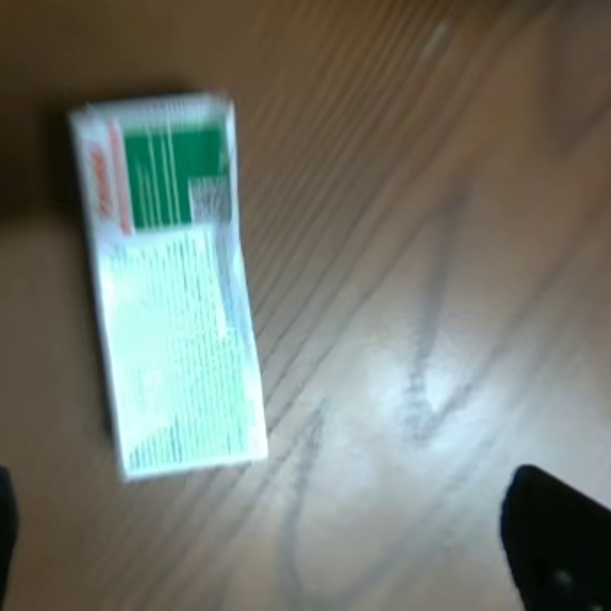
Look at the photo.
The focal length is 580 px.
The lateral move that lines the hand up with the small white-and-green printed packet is 0.026 m to the left.
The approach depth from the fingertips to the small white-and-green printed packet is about 0.100 m.
